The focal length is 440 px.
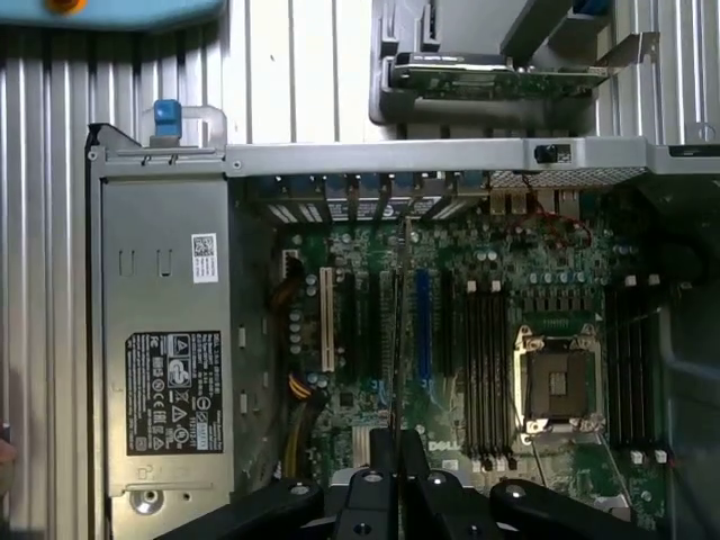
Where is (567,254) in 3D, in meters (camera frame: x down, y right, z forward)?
(-0.018, 0.183, 0.386)

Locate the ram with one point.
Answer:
(396, 326)

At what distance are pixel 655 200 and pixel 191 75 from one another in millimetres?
404

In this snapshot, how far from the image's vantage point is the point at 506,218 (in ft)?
1.261

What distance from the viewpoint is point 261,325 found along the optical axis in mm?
313

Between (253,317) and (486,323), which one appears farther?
(486,323)

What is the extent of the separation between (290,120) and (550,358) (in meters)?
0.312

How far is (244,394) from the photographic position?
0.258 metres

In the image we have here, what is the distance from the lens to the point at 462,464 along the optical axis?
0.379 metres

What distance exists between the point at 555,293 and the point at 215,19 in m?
0.394

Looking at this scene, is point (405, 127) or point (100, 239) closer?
point (100, 239)

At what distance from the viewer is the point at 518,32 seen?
36.3 centimetres

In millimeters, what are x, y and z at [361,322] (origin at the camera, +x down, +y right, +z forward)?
(40, 2, 380)

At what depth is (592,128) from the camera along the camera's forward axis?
40.9 cm

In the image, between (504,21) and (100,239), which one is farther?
(504,21)

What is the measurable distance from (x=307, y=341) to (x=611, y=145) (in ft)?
0.857

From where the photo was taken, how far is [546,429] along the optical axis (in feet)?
1.241

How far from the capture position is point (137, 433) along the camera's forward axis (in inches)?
8.99
